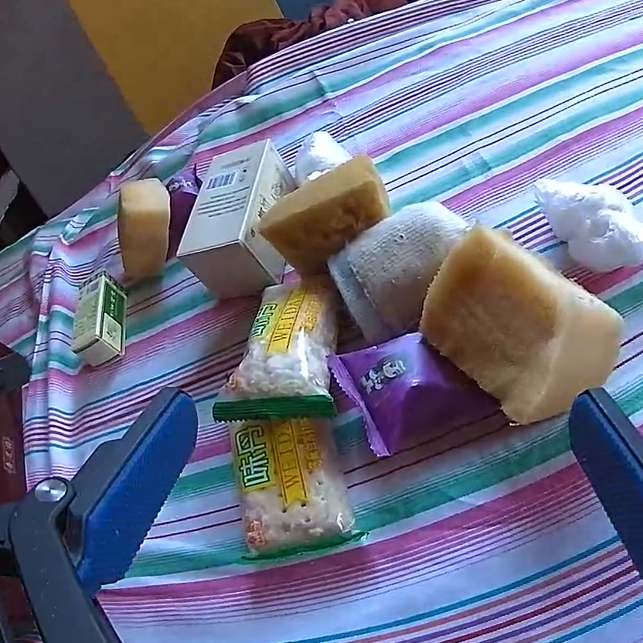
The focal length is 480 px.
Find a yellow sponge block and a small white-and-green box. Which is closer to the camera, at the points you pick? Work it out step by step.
Yellow sponge block: pixel (514, 324), depth: about 17.7 cm
Small white-and-green box: pixel (97, 338), depth: about 29.1 cm
Comparison: 17.7 < 29.1
Answer: yellow sponge block
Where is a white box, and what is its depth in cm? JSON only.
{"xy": [222, 246], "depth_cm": 27.1}
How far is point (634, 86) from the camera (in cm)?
30.8
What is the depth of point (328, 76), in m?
0.436
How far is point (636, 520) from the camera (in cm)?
7.2
